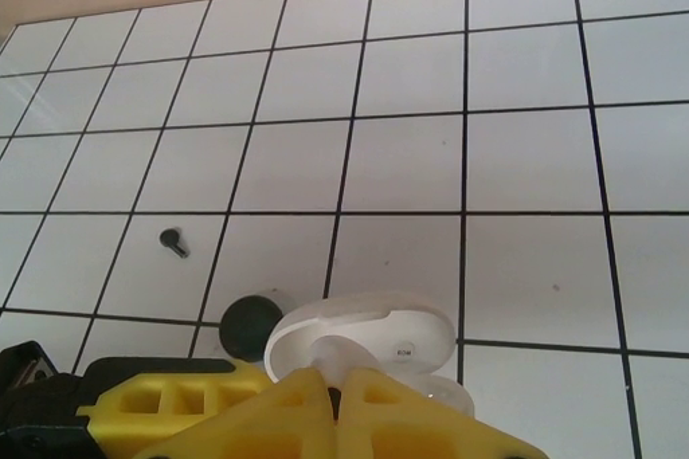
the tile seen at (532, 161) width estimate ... 93 mm.
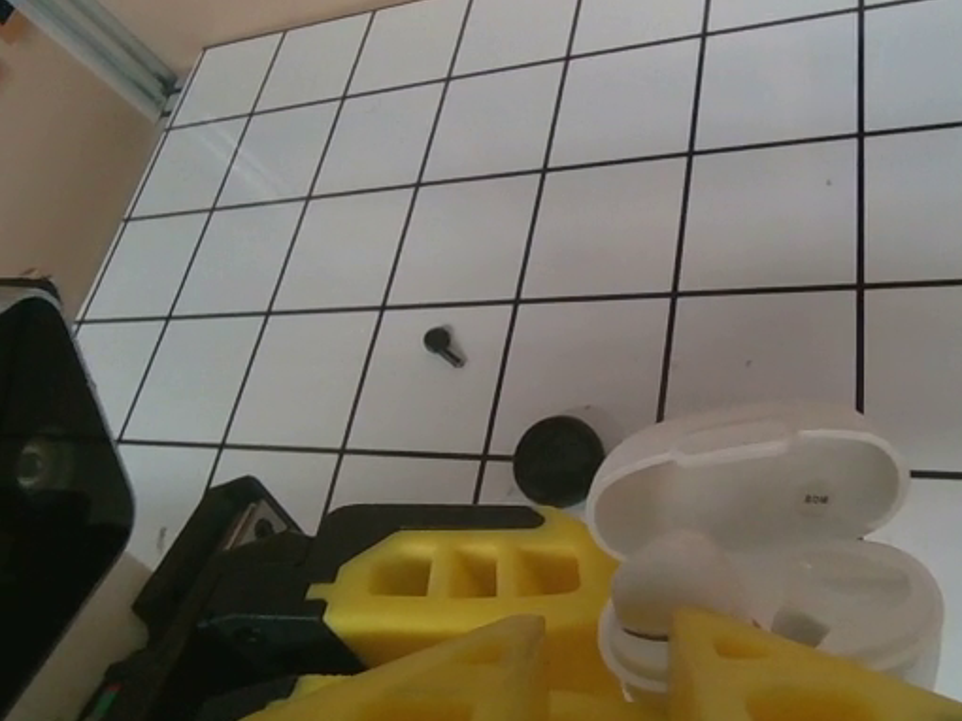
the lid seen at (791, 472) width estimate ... 22 mm.
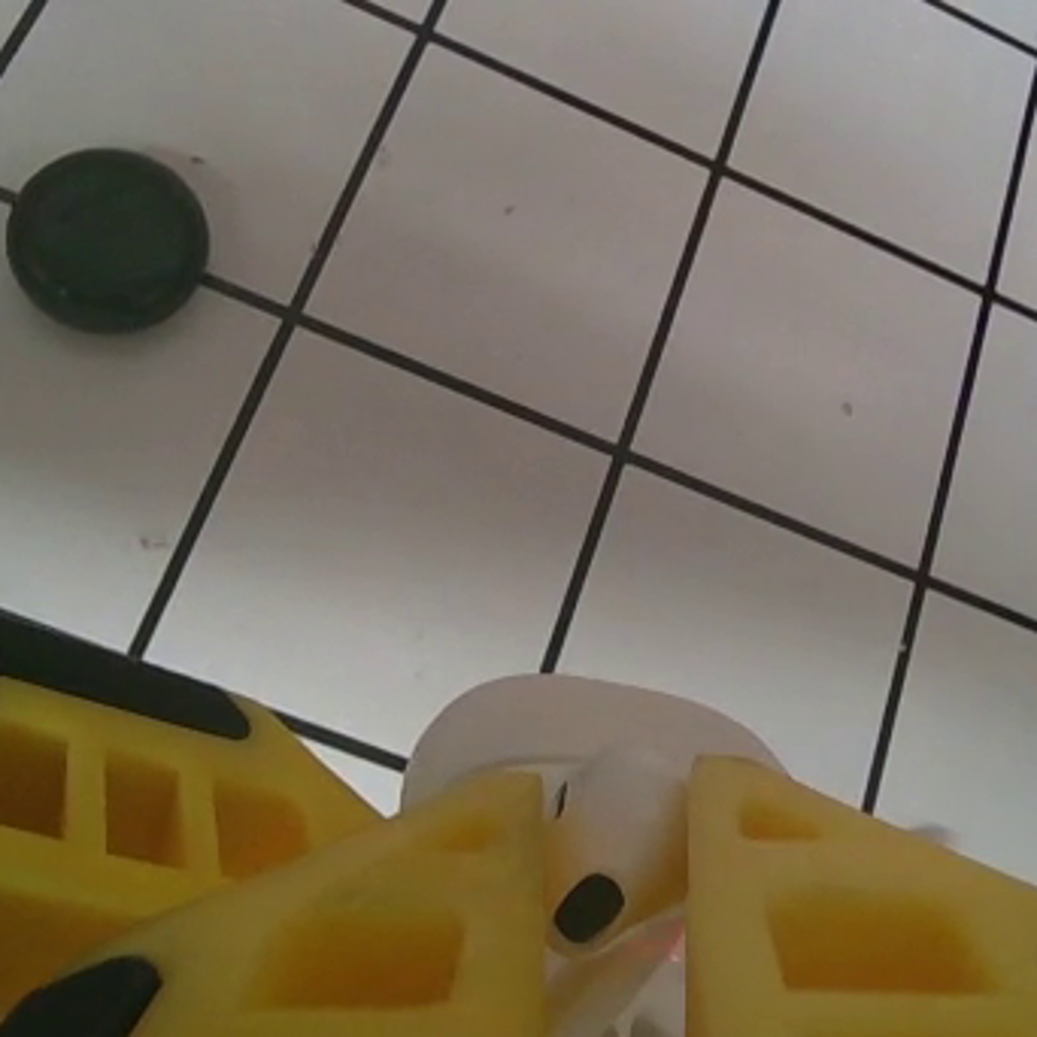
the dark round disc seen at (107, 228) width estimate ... 48 mm.
